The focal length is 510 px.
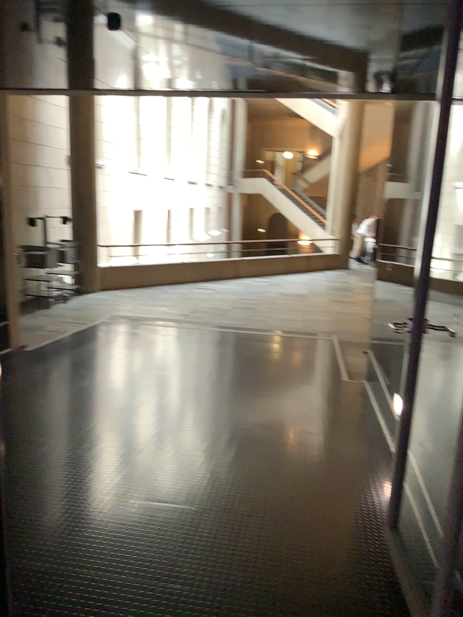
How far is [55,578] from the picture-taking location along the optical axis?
215cm

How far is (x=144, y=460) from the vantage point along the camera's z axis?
3273mm

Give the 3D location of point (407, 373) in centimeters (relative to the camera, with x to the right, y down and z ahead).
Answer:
(77, 29, 226)

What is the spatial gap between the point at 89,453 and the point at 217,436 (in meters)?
0.88

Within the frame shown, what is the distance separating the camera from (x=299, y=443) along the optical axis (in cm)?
360

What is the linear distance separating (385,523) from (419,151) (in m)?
2.42

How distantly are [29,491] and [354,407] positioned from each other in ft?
8.48

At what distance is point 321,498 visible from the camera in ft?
9.51

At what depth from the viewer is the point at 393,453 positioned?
2.37 meters

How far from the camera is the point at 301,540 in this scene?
98.7 inches

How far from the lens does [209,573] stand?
224 centimetres

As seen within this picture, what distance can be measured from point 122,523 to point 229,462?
89 cm

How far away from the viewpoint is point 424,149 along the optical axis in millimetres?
3445

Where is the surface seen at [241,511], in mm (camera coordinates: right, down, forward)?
(46, 1092, 2744)

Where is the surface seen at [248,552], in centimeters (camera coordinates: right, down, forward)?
(7, 115, 240)

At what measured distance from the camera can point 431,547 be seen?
5.95 ft
